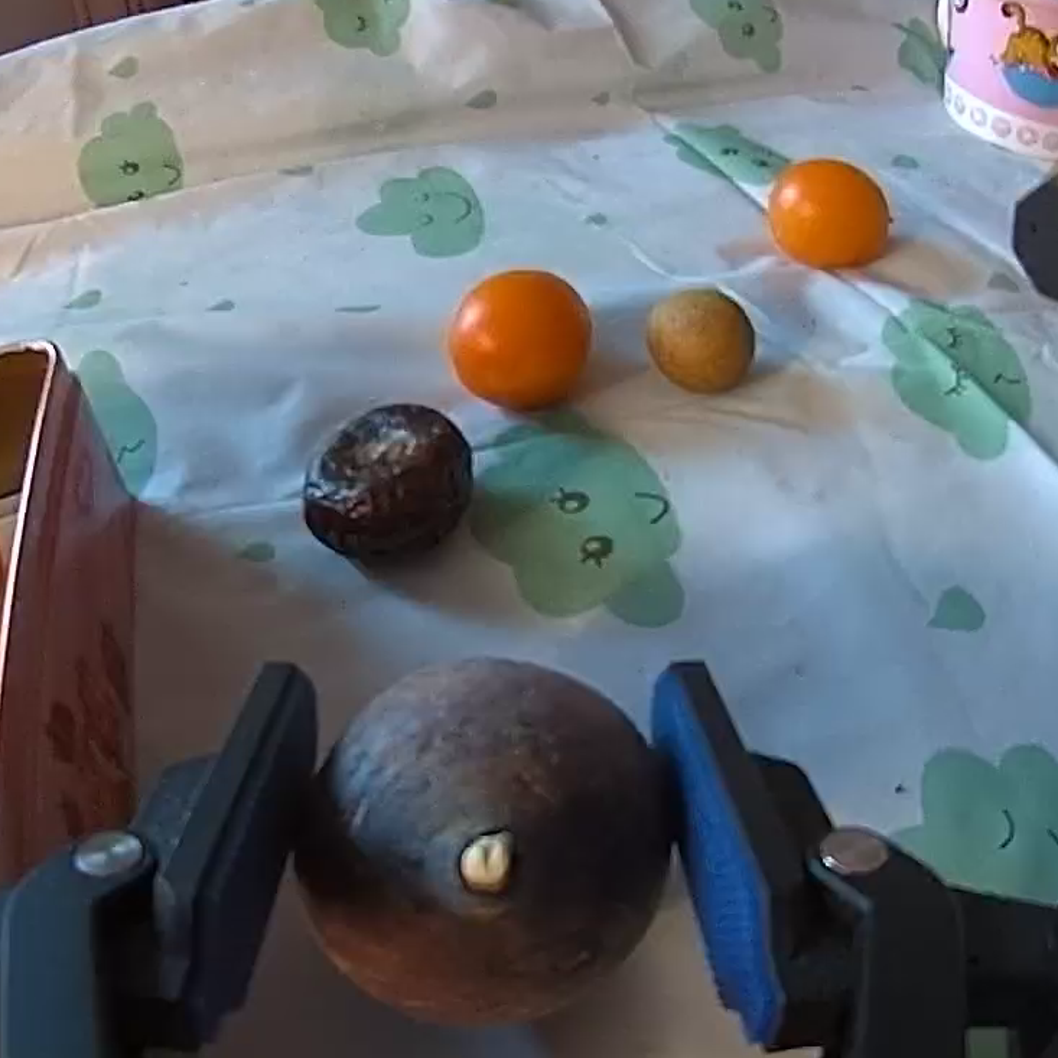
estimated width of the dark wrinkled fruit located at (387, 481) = 0.037 m
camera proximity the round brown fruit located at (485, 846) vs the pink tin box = the round brown fruit
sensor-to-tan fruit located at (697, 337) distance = 0.210 m
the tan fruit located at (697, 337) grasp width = 0.028 m
